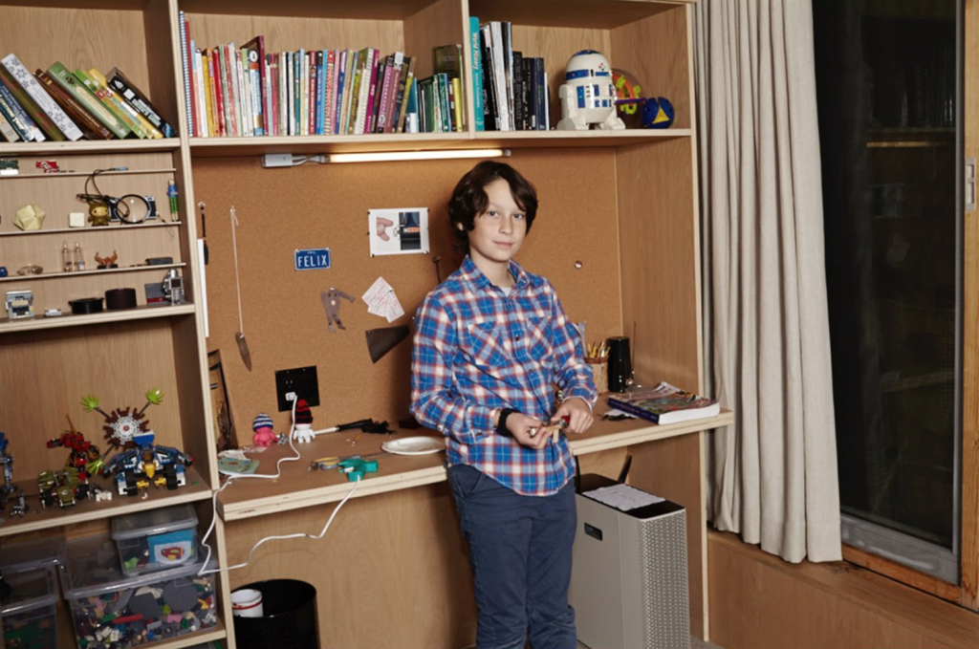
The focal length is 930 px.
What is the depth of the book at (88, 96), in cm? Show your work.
Endpoints: (51, 65), (127, 137)
Actual size: about 22.4 cm
Size in pixels = sqrt((127 - 51)^2 + (137 - 65)^2) = 105 px
Depth = focal length * actual size / size in pixels = 930 * 22.4 / 105 = 198.4 cm
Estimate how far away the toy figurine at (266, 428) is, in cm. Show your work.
Endpoints: (264, 413), (264, 447)
Actual size: about 8.9 cm
Size in pixels = 447 - 413 = 34 px
Depth = focal length * actual size / size in pixels = 930 * 8.9 / 34 = 243.4 cm
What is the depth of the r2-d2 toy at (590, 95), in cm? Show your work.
Endpoints: (587, 49), (586, 130)
Actual size: about 21.7 cm
Size in pixels = sqrt((587 - 586)^2 + (130 - 49)^2) = 81 px
Depth = focal length * actual size / size in pixels = 930 * 21.7 / 81 = 249.1 cm
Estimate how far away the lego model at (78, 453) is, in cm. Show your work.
Endpoints: (66, 415), (87, 482)
Actual size: about 16.1 cm
Size in pixels = sqrt((87 - 66)^2 + (482 - 415)^2) = 70 px
Depth = focal length * actual size / size in pixels = 930 * 16.1 / 70 = 213.9 cm
